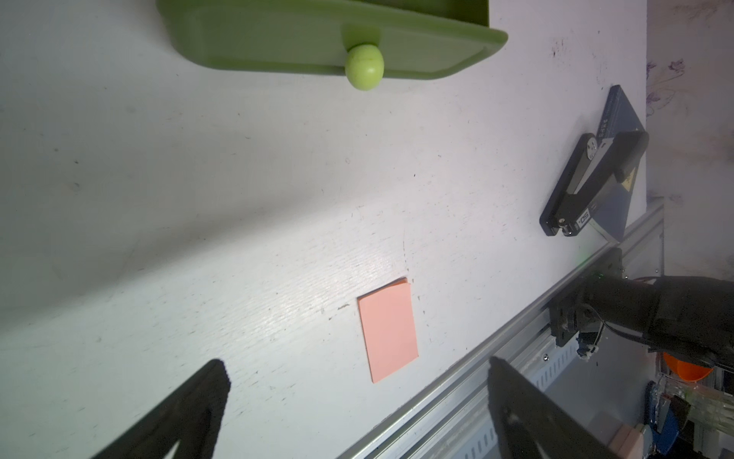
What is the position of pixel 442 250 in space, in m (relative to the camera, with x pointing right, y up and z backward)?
(0.078, -0.022, -0.252)

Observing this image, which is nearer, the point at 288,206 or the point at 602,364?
the point at 288,206

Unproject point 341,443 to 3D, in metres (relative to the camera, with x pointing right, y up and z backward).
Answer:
(-0.018, -0.174, -0.220)

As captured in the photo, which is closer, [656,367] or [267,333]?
[267,333]

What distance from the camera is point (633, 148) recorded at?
0.305 meters

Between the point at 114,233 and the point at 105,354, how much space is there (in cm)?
6.4

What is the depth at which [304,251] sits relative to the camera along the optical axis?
18.9cm

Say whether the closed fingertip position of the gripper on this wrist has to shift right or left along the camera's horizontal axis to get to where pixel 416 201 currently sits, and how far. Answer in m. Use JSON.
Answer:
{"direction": "right", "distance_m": 0.048}

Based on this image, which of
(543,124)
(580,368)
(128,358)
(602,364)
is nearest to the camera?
(128,358)

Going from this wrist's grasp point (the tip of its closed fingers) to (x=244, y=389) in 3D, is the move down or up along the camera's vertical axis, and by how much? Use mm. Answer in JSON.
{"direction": "down", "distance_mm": 55}

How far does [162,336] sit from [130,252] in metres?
0.050

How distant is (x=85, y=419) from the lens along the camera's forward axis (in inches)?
5.54

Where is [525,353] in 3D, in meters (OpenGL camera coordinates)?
(0.215, -0.157, -0.339)

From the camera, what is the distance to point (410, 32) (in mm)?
136

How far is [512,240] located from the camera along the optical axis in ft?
0.995

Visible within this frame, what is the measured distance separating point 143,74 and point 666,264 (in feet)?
2.986

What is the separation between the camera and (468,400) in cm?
29.3

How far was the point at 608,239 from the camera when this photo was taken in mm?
419

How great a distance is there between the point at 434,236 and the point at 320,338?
13.3 cm

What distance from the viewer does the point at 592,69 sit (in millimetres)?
352

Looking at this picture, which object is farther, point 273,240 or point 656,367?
point 656,367

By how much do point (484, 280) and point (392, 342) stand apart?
129mm

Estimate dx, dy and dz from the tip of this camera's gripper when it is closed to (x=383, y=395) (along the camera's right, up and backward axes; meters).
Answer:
(0.019, -0.094, -0.140)

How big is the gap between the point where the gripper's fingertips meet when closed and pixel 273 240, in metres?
0.111

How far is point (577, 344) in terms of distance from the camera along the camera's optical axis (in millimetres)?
406

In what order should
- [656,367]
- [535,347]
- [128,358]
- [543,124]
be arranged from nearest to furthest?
[128,358], [543,124], [535,347], [656,367]

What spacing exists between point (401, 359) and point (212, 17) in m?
0.257
